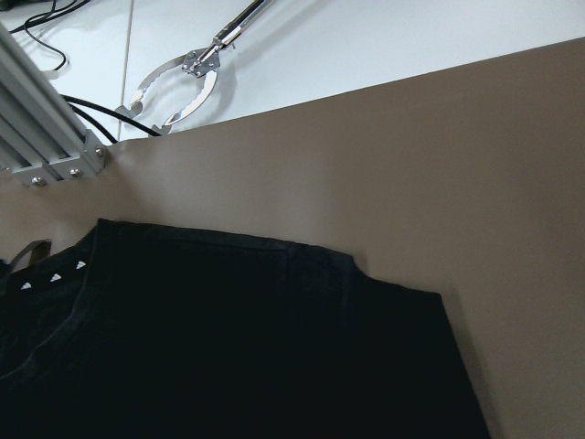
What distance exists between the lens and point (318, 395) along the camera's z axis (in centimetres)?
24.2

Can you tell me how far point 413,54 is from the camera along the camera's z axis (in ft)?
1.571

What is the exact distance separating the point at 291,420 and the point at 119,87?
458 mm

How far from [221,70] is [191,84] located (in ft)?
0.140

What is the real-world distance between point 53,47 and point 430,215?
0.595 meters

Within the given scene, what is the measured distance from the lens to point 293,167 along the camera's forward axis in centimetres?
33.0

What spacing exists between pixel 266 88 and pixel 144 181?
21.1 cm

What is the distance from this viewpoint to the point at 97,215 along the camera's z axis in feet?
1.097

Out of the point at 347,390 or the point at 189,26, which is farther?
the point at 189,26

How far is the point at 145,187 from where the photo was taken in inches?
13.41

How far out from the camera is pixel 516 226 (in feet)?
0.911

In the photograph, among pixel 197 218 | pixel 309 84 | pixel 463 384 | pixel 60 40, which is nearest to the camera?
pixel 463 384

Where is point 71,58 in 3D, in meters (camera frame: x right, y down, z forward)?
(-0.307, -0.222, 0.583)

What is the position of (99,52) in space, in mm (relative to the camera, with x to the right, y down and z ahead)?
(-266, -227, 578)

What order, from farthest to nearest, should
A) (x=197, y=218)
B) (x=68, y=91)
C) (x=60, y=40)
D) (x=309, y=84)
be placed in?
(x=60, y=40), (x=68, y=91), (x=309, y=84), (x=197, y=218)

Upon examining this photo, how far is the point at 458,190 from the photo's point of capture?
11.76 inches

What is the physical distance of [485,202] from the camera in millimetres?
290

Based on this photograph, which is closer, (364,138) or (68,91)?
(364,138)

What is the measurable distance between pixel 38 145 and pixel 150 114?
0.631 feet

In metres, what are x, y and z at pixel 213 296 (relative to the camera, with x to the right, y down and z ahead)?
(-0.054, 0.052, 0.282)

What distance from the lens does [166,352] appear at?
0.876ft

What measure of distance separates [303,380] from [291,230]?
0.103 meters
